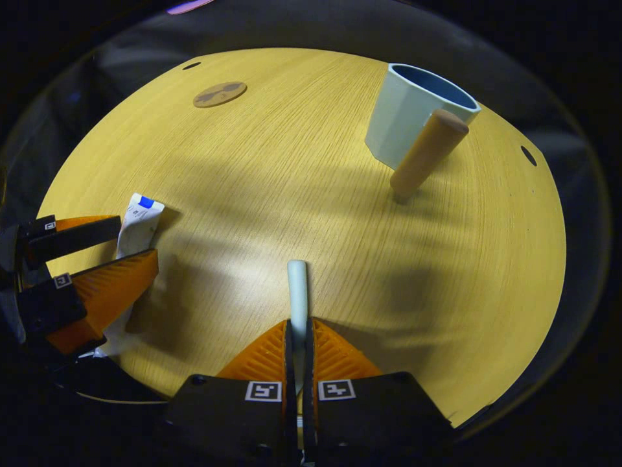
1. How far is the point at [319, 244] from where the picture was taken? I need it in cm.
15.5 cm
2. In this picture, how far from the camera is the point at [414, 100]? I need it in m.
0.101 m
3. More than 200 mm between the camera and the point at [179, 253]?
nope
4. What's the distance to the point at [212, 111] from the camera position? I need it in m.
0.208 m
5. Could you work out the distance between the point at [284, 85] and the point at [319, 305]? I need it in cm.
32.1 cm
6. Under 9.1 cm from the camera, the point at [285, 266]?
nope
